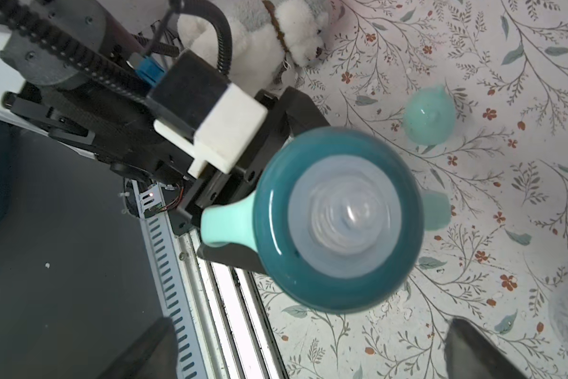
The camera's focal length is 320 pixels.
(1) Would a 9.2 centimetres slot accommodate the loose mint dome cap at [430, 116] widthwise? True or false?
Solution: True.
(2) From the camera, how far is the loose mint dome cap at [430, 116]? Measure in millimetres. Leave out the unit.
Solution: 397
